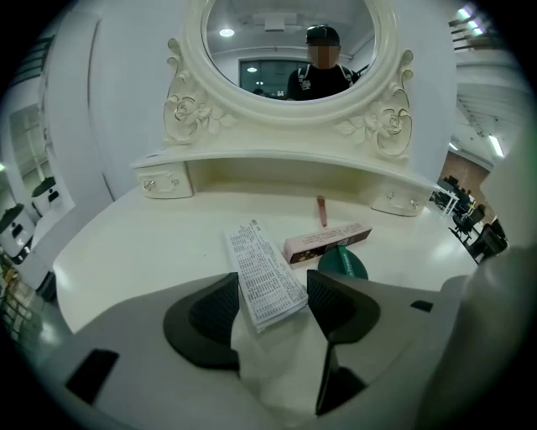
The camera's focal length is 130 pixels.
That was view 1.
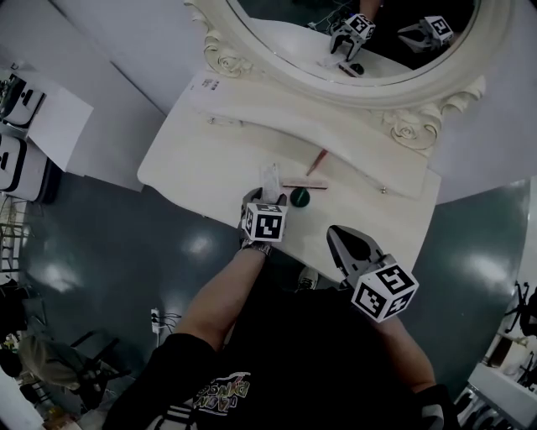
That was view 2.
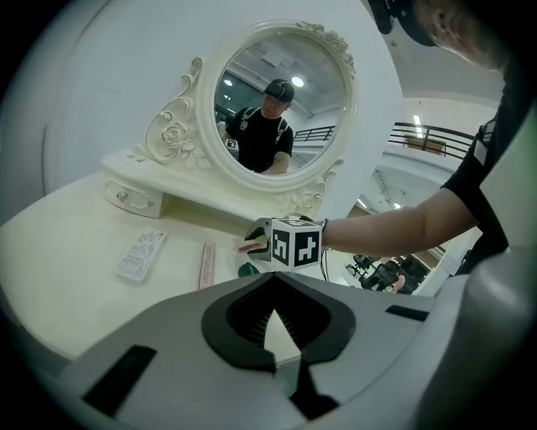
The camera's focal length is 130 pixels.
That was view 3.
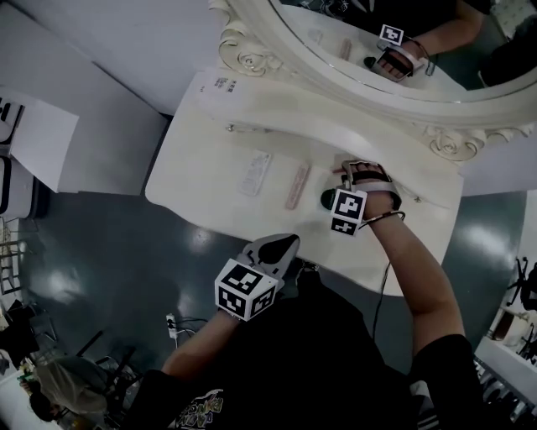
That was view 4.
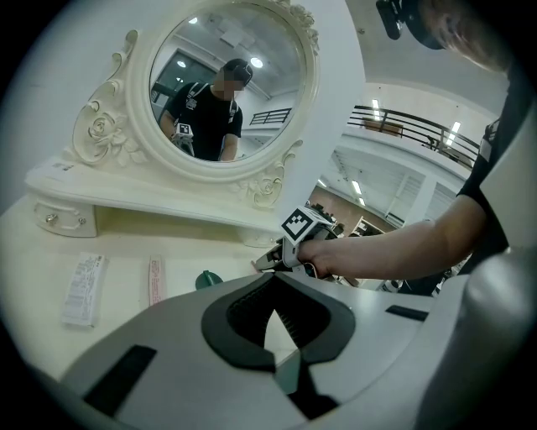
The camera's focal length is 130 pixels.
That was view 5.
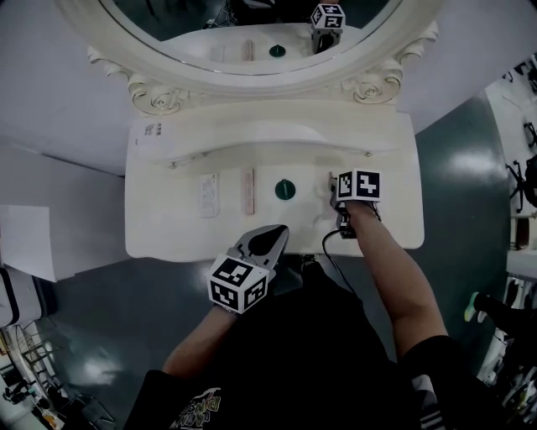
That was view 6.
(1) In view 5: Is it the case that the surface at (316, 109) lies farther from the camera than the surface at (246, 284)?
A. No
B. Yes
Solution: B. Yes
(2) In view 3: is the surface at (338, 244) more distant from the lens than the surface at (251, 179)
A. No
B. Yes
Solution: A. No
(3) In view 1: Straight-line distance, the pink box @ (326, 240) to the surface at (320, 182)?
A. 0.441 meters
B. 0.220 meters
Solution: B. 0.220 meters
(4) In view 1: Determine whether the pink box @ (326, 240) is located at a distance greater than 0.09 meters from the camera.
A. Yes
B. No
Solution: A. Yes
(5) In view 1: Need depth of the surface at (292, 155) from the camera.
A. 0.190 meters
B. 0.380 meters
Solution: A. 0.190 meters
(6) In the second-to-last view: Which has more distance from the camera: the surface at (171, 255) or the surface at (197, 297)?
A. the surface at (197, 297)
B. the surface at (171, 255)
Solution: B. the surface at (171, 255)
